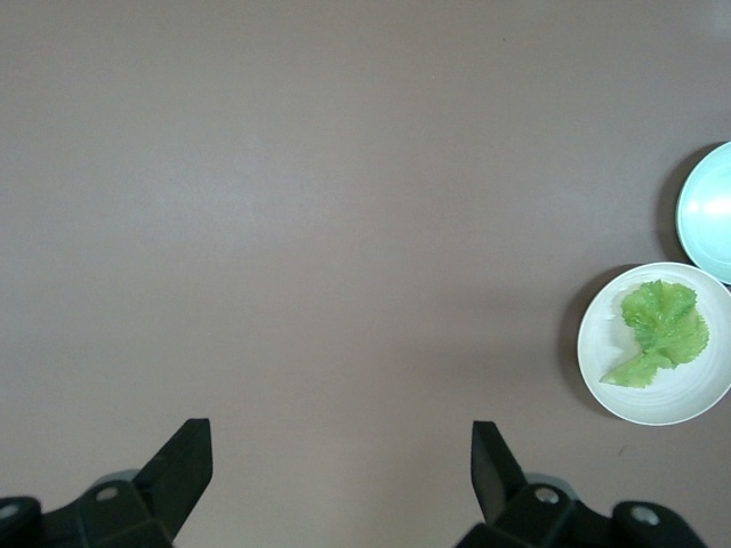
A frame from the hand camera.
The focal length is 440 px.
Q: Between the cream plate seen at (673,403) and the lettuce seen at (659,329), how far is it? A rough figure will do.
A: 11 cm
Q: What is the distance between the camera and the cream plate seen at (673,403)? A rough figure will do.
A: 61 cm
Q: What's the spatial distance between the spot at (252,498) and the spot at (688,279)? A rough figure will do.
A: 69 cm
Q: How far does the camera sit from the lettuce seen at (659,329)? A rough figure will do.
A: 60 cm
